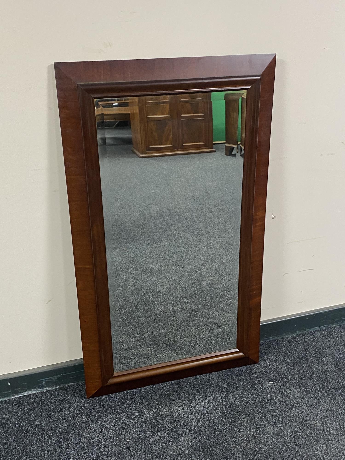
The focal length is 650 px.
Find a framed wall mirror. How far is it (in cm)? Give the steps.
Position in the image: (165, 213)
Endpoints: (163, 380), (170, 58)
Size in the image = √((170 − 163)² + (380 − 58)²) = 322 px
True size ≈ 104.2 cm
Distance = focal length × true size / size in the image = 650 × 104.2 / 322 = 210.3 cm
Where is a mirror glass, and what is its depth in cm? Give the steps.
Position in the image: (170, 222)
Endpoints: (168, 360), (173, 95)
Size in the image = √((173 − 168)² + (360 − 95)²) = 265 px
True size ≈ 86.7 cm
Distance = focal length × true size / size in the image = 650 × 86.7 / 265 = 212.7 cm
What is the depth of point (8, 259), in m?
2.061
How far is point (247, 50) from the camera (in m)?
2.009
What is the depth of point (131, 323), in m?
2.200
